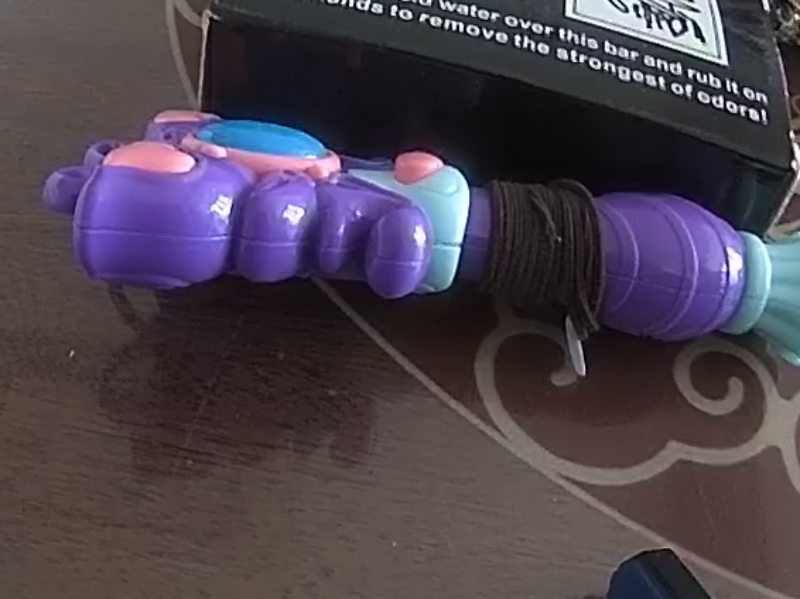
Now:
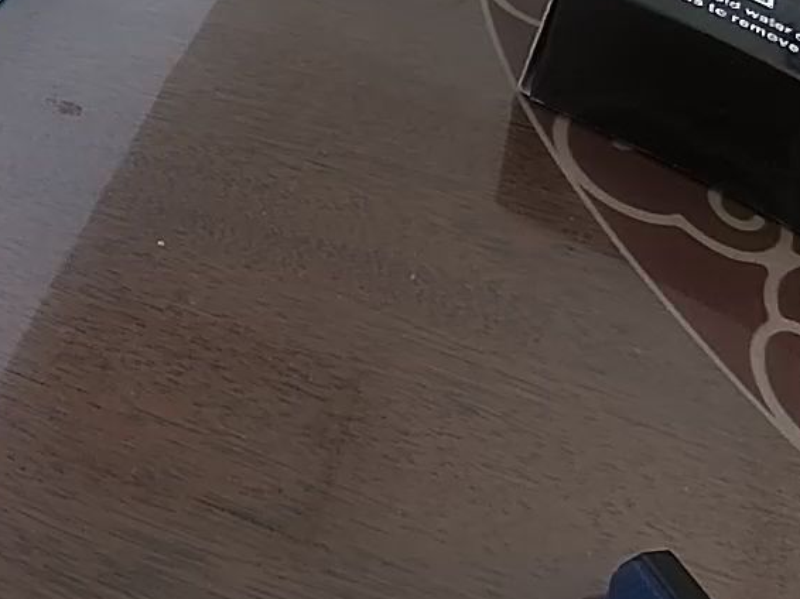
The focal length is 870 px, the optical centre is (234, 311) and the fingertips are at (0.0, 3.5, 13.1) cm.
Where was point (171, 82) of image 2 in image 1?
out of view
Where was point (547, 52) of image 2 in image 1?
[212, 83]
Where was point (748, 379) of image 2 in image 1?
[473, 401]
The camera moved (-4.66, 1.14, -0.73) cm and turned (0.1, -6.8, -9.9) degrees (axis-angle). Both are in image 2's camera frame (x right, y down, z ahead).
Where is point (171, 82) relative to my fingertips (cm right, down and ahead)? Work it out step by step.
Match in image 1: out of view, so can't triangulate
Depth by eye ≈ 20.4 cm
Right of the camera = (x - centre x) * depth / focal length = (171 - 234) * 20.4 / 870 = -1.5 cm
Down from the camera = (y - centre y) * depth / focal length = (82 - 311) * 20.4 / 870 = -5.4 cm
Offset = (right, down, depth) - fingertips = (-1.5, -5.4, 20.4) - (0.0, 3.5, 13.1) = (-1.5, -8.9, 7.3) cm
Would the fingertips close on that exact spot? no
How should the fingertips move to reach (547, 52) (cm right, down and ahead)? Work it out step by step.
Match in image 1: (212, 83)
Lens distortion: too large to triangulate
Depth by eye ≈ 18.5 cm
Right of the camera ≈ 7.2 cm
Down from the camera ≈ -6.0 cm
Offset = (right, down, depth) - fingertips = (7.2, -6.0, 18.5) - (0.0, 3.5, 13.1) = (7.2, -9.5, 5.4) cm
Would the fingertips close on that exact spot? no
